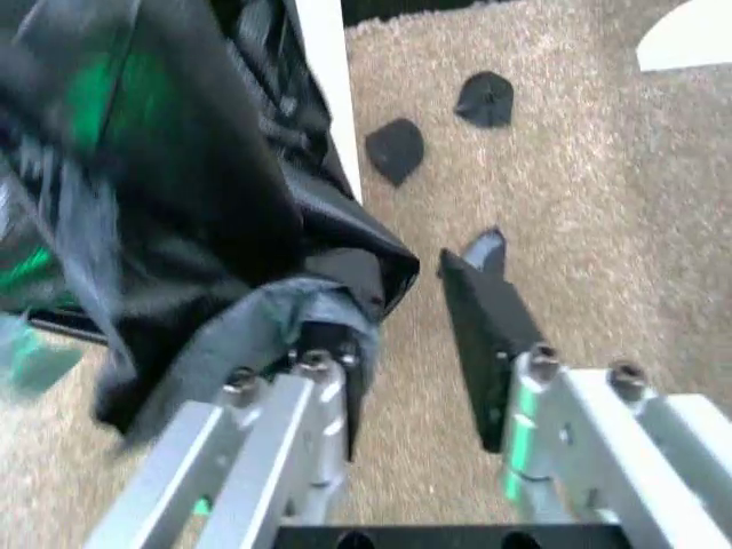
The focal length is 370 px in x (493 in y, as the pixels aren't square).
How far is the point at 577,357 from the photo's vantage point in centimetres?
32.5

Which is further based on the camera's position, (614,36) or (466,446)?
(614,36)

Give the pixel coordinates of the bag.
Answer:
(196, 217)

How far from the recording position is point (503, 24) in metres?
0.447

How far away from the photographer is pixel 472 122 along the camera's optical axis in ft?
1.352

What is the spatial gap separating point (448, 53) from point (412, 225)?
0.181 m

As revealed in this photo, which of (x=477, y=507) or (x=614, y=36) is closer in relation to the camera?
(x=477, y=507)

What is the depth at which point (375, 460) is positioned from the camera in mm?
328

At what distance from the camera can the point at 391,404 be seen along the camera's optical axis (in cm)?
34.0

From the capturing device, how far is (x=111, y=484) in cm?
36.1

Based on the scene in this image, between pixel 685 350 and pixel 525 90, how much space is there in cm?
24.7

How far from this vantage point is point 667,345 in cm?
31.5

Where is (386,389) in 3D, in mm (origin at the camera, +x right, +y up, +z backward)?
(22, -78, -344)

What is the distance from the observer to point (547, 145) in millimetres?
391

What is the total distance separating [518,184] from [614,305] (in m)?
0.124

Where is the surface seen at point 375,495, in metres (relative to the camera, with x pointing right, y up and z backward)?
(0.012, -0.142, -0.319)

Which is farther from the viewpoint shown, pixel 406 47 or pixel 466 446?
pixel 406 47

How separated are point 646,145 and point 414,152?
237 millimetres
